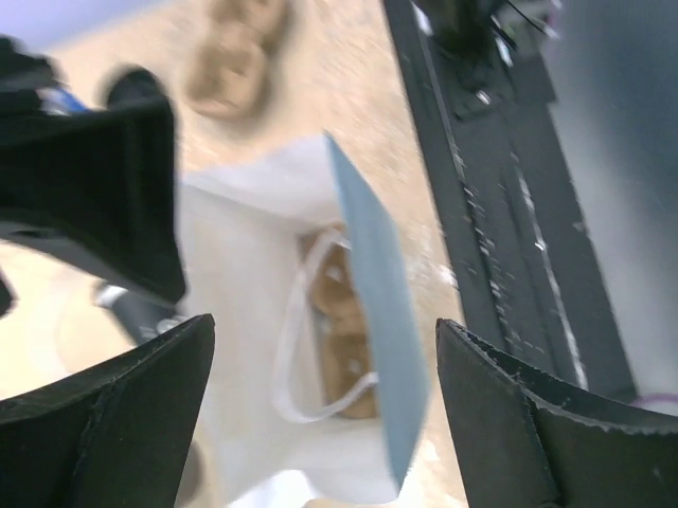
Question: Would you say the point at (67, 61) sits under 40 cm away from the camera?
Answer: no

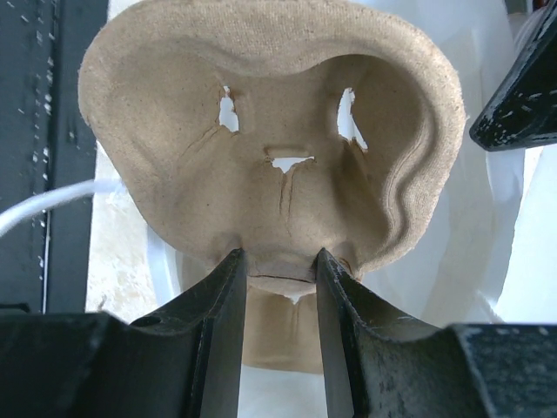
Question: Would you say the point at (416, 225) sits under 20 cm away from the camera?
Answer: yes

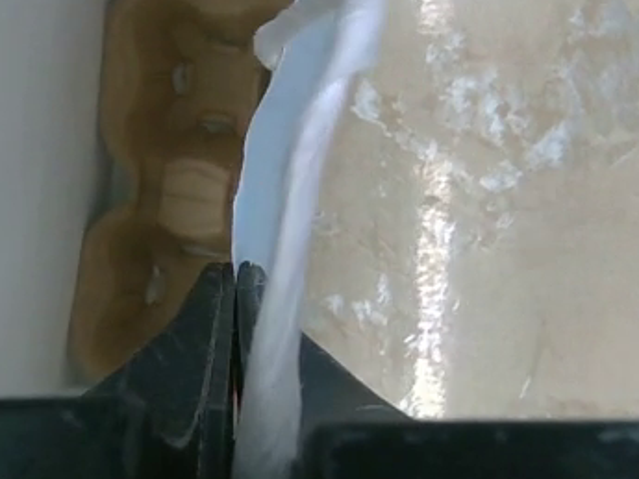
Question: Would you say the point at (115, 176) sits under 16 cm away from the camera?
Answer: no

